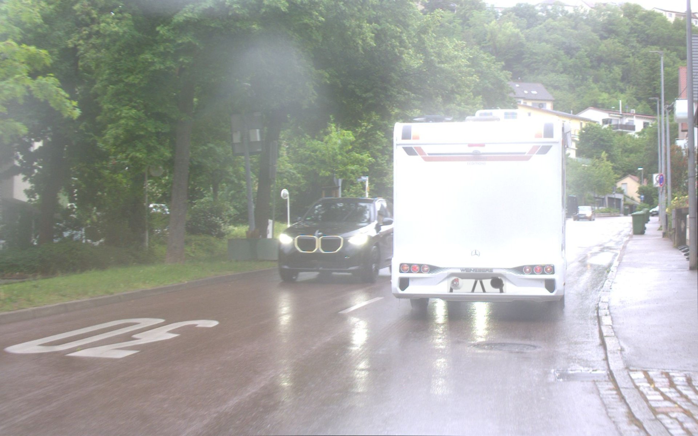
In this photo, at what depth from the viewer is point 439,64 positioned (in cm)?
3274

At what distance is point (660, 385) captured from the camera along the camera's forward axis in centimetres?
1043

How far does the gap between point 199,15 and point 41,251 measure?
1091 cm

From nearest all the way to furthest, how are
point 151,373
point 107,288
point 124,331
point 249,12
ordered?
point 151,373, point 124,331, point 107,288, point 249,12

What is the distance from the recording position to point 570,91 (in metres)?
15.6

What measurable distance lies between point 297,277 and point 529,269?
936cm

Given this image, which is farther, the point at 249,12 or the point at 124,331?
the point at 249,12

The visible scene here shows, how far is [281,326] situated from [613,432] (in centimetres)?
779

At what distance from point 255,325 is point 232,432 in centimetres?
729

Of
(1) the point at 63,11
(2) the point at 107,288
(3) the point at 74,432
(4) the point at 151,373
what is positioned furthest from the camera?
(1) the point at 63,11

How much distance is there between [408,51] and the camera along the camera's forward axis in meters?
30.8

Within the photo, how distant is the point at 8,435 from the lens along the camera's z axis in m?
8.24

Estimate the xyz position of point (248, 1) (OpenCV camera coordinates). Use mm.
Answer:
(-1807, -3872, 22869)

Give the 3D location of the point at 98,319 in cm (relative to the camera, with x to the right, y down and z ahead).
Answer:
(-323, 137, 1624)

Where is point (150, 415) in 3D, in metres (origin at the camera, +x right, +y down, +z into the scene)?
(-1.42, 1.45, 8.99)

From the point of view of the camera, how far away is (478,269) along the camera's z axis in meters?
15.7

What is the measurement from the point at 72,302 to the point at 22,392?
7.37 metres

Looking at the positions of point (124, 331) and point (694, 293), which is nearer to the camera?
point (124, 331)

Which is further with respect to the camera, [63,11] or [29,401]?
[63,11]

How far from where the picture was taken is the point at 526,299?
15.6m

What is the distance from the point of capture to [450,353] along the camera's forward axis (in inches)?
509

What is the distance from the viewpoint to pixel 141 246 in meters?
35.3

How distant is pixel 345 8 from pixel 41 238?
13.0 m
